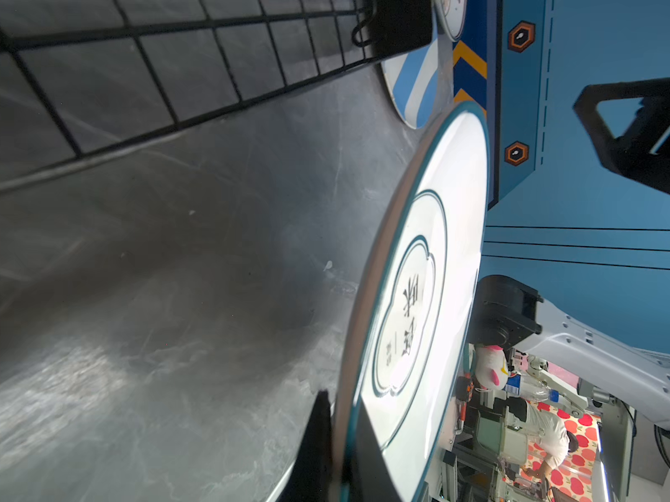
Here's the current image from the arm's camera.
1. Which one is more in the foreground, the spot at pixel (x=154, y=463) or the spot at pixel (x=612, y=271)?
spot at pixel (x=154, y=463)
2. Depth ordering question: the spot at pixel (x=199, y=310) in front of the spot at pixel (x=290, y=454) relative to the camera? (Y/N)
Y
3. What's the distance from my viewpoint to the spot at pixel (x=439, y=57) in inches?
17.8
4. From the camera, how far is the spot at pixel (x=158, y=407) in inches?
5.7
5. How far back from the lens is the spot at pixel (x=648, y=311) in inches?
22.0
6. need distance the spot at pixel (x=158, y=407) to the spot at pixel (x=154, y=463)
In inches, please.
1.0
